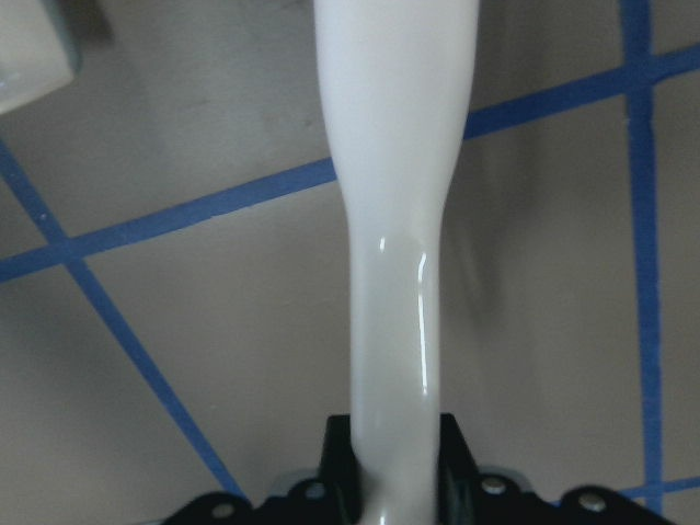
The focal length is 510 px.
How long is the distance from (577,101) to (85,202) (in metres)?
0.194

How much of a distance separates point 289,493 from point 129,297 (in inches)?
5.88

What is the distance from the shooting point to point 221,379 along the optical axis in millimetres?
255

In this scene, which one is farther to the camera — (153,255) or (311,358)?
(311,358)

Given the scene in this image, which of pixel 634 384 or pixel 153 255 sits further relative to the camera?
pixel 634 384

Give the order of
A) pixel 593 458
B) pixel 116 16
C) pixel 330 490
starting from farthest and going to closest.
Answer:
pixel 593 458
pixel 116 16
pixel 330 490

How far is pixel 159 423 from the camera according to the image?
27.2 cm

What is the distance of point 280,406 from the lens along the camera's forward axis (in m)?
0.265

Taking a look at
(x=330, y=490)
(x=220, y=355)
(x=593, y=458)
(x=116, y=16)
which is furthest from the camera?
(x=593, y=458)

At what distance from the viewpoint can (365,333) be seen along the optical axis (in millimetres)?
123

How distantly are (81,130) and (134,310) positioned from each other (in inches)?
3.29

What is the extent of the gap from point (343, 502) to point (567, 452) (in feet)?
0.680

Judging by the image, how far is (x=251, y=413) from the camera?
0.879 feet

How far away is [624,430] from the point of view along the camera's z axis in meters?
0.271

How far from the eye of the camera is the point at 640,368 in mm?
248

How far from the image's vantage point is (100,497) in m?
0.306

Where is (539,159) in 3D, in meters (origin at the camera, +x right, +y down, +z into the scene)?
(0.073, -0.040, 0.195)

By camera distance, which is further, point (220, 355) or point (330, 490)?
point (220, 355)

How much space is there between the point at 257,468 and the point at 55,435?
11.2 centimetres

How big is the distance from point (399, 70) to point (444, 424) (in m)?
0.098

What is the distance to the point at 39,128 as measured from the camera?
0.626 feet

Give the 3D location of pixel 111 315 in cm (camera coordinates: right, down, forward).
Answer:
(-11.0, 2.4, 23.5)

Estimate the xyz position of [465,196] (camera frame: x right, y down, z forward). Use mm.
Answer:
(46, -26, 203)
